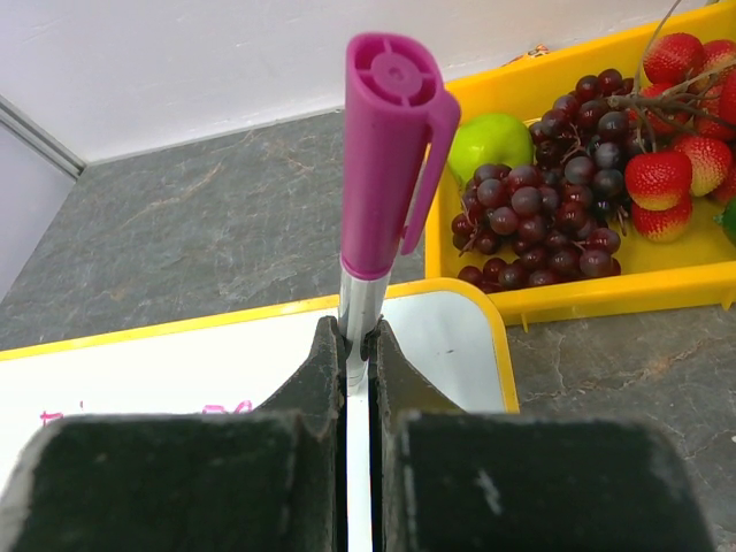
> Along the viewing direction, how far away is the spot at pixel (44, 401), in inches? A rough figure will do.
About 10 in
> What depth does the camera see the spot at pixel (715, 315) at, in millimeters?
About 297 mm
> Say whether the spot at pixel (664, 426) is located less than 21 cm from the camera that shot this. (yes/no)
No
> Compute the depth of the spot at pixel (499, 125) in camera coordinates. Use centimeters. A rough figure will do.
About 37 cm
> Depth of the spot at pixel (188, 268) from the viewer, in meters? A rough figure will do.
About 0.54 m
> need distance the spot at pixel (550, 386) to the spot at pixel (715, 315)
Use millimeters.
About 118 mm
